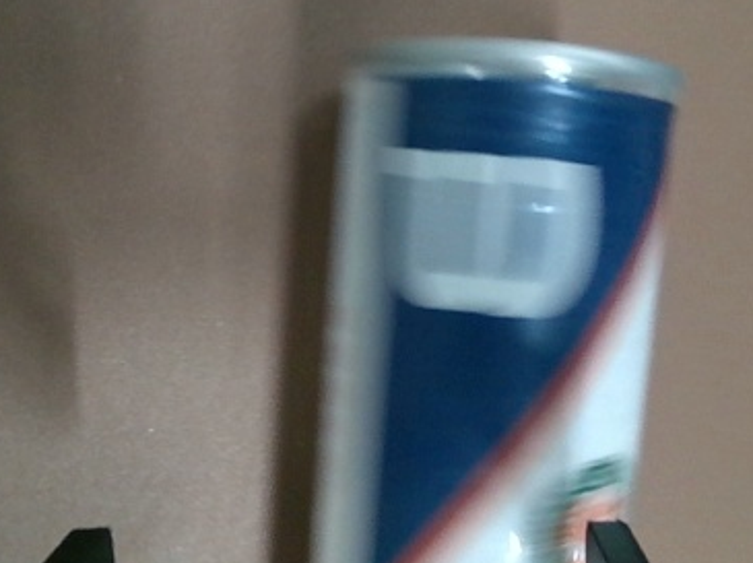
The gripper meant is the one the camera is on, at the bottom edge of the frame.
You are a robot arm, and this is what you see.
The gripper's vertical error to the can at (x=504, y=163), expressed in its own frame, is 3.0 in up.
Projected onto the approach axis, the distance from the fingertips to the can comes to 0.3 in.
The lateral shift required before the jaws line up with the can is 1.2 in to the right.
